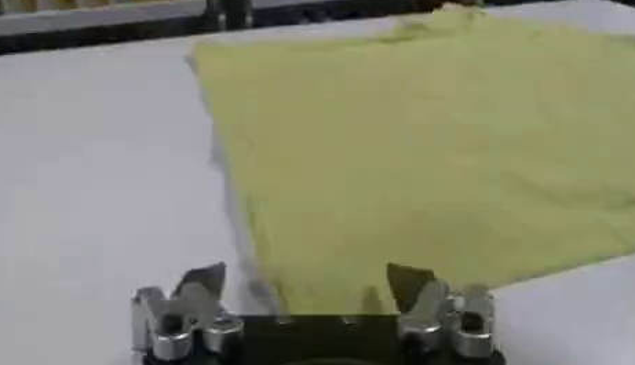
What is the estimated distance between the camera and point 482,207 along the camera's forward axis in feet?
0.981

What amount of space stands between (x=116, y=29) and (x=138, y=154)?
36.65 inches

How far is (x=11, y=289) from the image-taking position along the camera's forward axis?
22.7cm

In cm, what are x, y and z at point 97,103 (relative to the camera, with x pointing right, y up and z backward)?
(-20.8, 7.4, -41.0)

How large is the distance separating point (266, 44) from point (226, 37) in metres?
0.062

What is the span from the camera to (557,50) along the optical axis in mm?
564

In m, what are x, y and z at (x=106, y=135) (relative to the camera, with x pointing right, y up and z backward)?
(-0.175, 0.039, -0.363)

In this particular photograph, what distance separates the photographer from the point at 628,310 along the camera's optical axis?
0.238 meters

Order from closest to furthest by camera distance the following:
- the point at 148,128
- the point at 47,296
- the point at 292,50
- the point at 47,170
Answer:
the point at 47,296
the point at 47,170
the point at 148,128
the point at 292,50

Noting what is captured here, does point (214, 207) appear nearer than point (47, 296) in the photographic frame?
No

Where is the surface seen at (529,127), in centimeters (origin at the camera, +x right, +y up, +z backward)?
(17.8, 4.7, -39.7)

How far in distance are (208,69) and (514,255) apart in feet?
1.156

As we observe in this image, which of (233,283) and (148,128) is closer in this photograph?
(233,283)

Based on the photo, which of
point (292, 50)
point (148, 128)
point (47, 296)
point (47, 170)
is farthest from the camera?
point (292, 50)

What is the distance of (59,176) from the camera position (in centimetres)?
31.2

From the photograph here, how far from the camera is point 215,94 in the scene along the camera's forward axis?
0.432 metres

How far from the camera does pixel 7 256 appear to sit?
246 millimetres

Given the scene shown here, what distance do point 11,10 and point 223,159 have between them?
0.866 metres

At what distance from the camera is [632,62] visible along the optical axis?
531mm

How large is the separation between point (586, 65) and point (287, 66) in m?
0.332

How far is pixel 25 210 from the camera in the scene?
28.1 cm

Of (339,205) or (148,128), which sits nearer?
(339,205)

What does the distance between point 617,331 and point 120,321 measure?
0.236m
